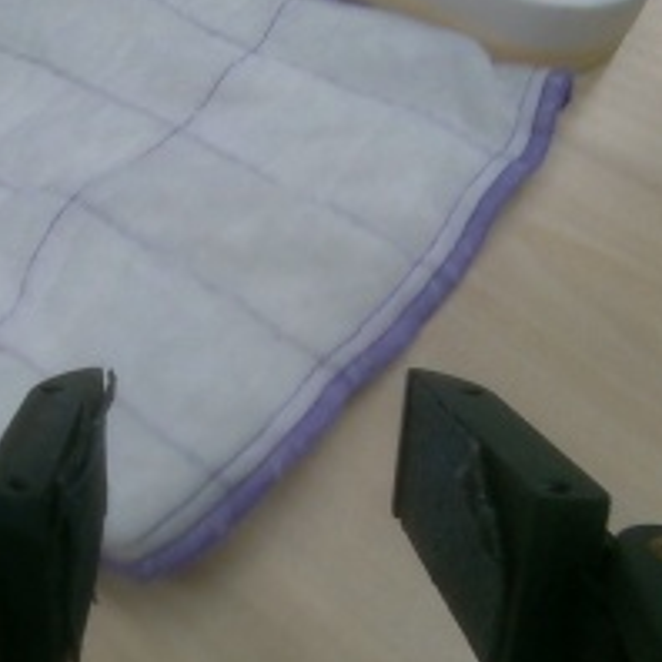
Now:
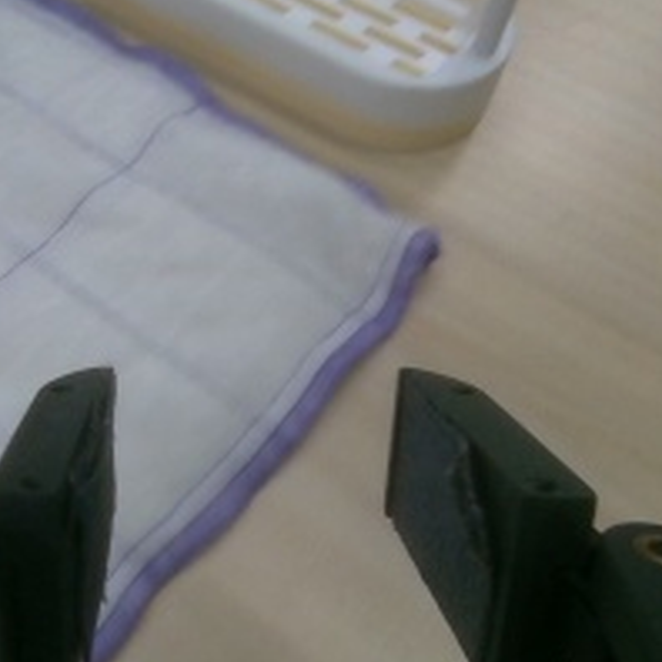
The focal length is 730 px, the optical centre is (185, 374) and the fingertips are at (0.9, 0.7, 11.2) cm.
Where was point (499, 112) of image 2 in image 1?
[643, 36]
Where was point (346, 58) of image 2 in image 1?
out of view
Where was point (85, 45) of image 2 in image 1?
out of view
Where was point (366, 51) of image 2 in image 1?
out of view
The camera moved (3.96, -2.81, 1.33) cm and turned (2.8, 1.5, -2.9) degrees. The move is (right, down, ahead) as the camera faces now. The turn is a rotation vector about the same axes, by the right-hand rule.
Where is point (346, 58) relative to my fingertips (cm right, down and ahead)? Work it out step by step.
Match in image 1: out of view, so can't triangulate
Depth ≈ 21.1 cm
Right of the camera = (x - centre x) × depth / focal length = (346 - 185) × 21.1 / 730 = 4.7 cm
Down from the camera = (y - centre y) × depth / focal length = (58 - 374) × 21.1 / 730 = -9.1 cm
From the fingertips = (right, down, depth) - fingertips = (4.7, -9.1, 21.1) - (0.9, 0.7, 11.2) = (3.8, -9.8, 9.9) cm
Would closing now pinch that exact spot? no
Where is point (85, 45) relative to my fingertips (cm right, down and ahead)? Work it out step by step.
Match in image 1: out of view, so can't triangulate
Depth ≈ 25.2 cm
Right of the camera ≈ -3.5 cm
Down from the camera ≈ -11.5 cm
From the fingertips = (right, down, depth) - fingertips = (-3.5, -11.5, 25.2) - (0.9, 0.7, 11.2) = (-4.4, -12.2, 14.0) cm
Would closing now pinch that exact spot? no
